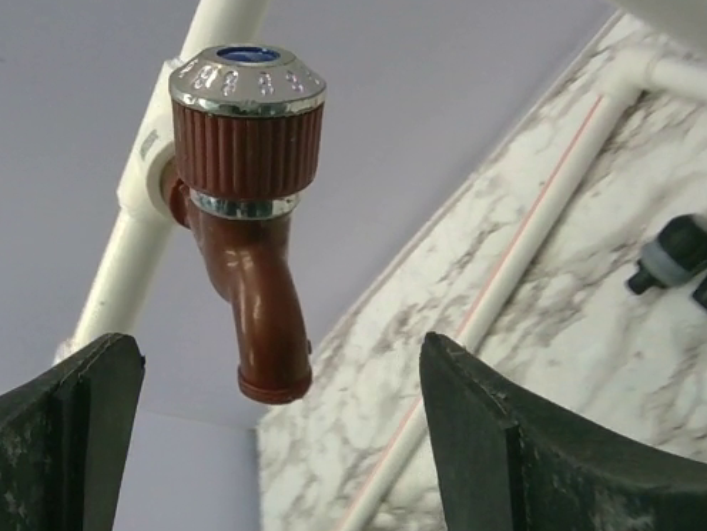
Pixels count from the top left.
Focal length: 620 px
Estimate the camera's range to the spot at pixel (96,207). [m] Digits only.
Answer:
0.670
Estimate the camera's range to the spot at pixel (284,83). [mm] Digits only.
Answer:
140
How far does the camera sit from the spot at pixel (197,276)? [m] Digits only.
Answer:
0.779
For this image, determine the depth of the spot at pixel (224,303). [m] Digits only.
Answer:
0.829
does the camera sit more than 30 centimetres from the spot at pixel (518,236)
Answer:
Yes.
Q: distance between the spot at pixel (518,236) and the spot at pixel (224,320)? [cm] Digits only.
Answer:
43.1
